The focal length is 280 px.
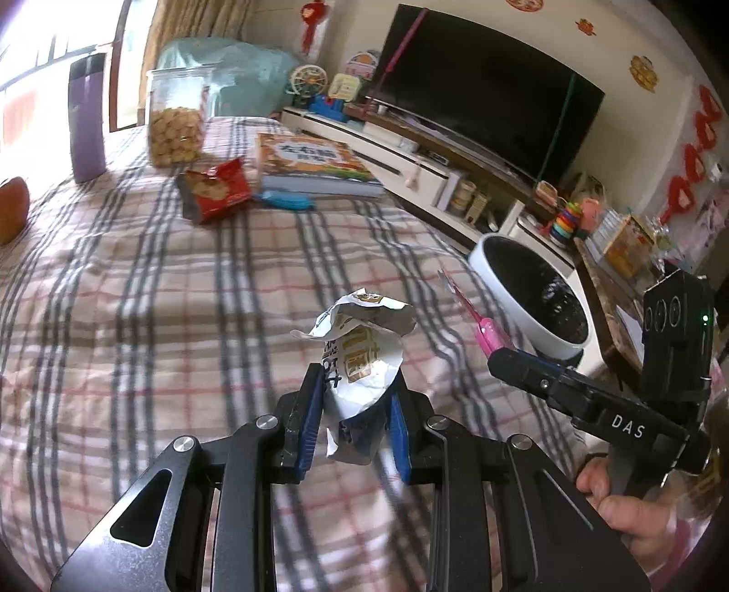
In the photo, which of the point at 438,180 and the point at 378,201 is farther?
the point at 438,180

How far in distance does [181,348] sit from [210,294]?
0.150ft

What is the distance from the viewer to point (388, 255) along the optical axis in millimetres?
267

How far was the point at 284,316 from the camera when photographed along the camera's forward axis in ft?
0.641

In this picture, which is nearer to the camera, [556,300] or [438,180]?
[556,300]

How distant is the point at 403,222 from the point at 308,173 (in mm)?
130

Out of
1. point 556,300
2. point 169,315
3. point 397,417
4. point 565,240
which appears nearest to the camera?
point 397,417

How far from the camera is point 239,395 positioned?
0.152 metres

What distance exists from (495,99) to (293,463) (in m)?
1.604

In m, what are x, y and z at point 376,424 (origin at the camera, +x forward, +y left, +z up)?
(0.105, -0.010, -0.050)

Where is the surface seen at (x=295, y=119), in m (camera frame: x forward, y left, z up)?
(1.497, 0.356, 1.149)

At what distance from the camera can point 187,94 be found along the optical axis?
0.252 meters

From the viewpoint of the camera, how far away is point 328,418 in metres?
0.106

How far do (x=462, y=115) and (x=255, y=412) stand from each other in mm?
1601

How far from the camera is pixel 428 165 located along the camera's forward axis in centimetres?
127.3

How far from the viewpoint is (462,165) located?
120.4 cm

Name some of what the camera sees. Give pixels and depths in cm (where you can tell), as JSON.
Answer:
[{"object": "thick book", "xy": [315, 164], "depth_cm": 34.3}, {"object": "crumpled white wrapper", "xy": [365, 351], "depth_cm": 10.3}, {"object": "TV cabinet", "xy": [410, 155], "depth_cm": 130.6}, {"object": "pink pouch", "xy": [479, 319]}, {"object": "red snack bag", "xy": [214, 189], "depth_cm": 23.3}, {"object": "purple tumbler", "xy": [87, 119]}]

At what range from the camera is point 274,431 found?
74 millimetres
